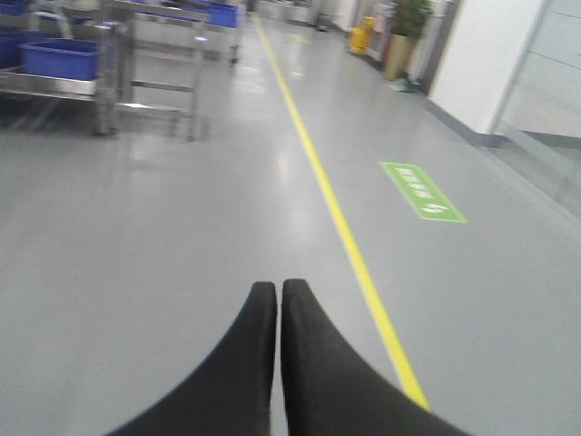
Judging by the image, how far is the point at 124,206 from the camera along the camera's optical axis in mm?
2035

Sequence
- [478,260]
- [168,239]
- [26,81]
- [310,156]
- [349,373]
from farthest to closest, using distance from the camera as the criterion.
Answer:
[310,156]
[26,81]
[478,260]
[168,239]
[349,373]

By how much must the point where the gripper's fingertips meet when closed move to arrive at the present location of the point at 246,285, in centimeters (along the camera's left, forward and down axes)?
(12.7, 154.8, 29.6)

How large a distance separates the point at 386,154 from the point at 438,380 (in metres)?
1.98

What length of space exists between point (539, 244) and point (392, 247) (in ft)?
2.82

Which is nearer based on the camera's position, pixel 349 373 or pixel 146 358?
pixel 349 373

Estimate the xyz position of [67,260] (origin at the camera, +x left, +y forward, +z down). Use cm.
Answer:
(78.0, 165.8, 22.8)

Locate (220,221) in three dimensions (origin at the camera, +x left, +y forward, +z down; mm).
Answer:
(276, 2047, 106)

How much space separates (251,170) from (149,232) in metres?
0.86

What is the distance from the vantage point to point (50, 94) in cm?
242.8

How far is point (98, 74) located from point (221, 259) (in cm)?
144.5

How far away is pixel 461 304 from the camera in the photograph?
1.77 meters

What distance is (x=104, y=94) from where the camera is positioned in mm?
2593

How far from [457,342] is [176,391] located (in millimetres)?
1700

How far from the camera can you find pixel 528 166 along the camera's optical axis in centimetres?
319.0

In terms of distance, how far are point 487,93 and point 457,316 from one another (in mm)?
2447

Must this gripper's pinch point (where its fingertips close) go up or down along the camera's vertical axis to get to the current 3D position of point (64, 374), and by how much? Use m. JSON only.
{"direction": "down", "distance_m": 0.450}

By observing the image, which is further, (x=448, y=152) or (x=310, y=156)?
(x=448, y=152)

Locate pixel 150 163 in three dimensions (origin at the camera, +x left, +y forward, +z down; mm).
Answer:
(713, 2460, -186)

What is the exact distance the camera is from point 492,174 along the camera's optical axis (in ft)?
10.33

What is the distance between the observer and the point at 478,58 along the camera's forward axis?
3.70 meters

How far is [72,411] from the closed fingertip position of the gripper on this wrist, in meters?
1.25

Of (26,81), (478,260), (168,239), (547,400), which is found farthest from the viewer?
(26,81)

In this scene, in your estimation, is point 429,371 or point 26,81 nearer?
point 429,371

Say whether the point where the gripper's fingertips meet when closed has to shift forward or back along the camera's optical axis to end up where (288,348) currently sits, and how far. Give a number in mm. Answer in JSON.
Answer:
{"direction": "back", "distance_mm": 23}

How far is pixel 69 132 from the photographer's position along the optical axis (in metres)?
2.68

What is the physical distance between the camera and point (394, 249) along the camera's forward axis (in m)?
2.06
